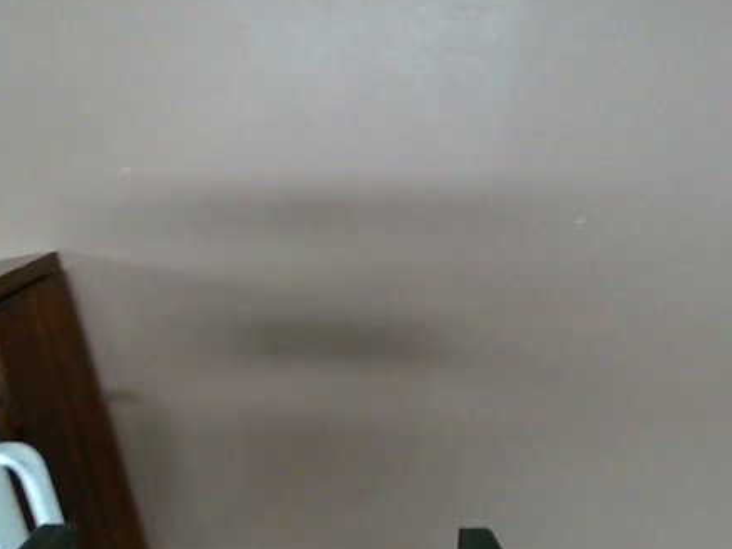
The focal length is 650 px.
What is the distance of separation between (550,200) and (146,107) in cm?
29.4

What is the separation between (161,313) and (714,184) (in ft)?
1.35

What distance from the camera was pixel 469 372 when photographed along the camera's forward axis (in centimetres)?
51.0

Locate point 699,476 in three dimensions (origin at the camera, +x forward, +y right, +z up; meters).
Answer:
(0.533, 0.264, -0.161)

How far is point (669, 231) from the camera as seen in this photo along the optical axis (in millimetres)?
479

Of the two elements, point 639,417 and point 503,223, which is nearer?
point 503,223

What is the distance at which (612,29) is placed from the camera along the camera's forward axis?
44.3 centimetres

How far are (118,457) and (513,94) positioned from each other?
0.42m

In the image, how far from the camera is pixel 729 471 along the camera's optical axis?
532 millimetres

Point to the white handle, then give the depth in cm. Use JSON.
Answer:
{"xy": [17, 497], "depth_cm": 37.3}

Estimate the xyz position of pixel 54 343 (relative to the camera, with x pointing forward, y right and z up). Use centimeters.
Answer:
(45.2, -22.7, -5.0)

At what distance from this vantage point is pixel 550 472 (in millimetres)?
533

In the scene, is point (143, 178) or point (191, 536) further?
point (191, 536)

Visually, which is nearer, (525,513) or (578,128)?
(578,128)

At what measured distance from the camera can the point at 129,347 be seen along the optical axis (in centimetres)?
50.6

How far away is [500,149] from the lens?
0.46m

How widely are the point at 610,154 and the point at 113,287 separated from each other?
377 mm

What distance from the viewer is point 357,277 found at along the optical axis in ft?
1.60
